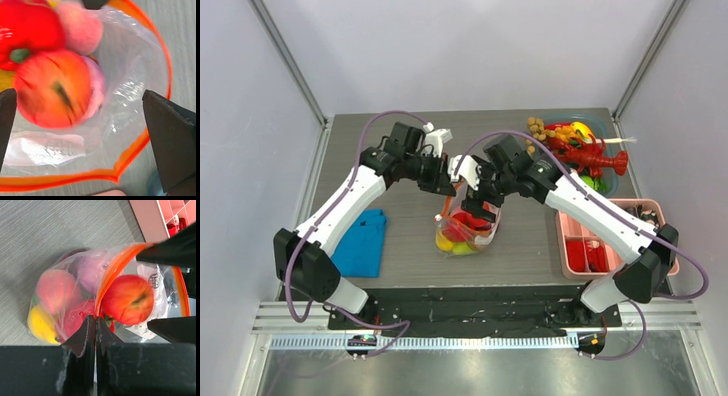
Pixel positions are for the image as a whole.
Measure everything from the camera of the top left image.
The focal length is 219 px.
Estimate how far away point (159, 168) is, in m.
0.119
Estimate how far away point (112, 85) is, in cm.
37.4
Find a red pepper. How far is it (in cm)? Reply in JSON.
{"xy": [23, 26], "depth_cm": 18.4}
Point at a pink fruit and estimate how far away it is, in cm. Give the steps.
Pixel: (79, 26)
Edge pixels: (75, 2), (89, 54)
Span in the image = sqrt((89 - 75)**2 + (54 - 2)**2) = 54 px
Physical span ~ 6.3 cm
Distance from the camera = focal length * physical span / span in the image = 219 * 6.3 / 54 = 25.6 cm
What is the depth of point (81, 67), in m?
0.167
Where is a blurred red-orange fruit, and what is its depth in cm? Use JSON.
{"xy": [51, 88], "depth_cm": 15.4}
